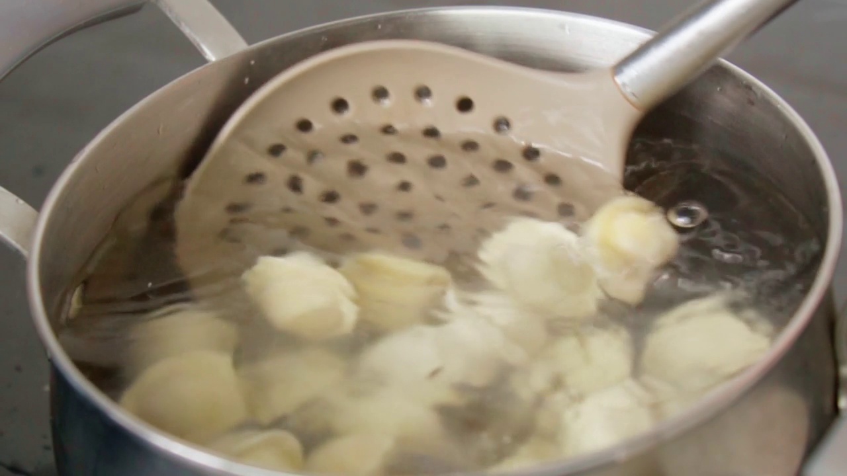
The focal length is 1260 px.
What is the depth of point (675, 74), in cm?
36.6
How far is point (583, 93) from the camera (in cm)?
38.5
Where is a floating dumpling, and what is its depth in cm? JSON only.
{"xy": [704, 344], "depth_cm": 32.9}
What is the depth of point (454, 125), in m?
0.411
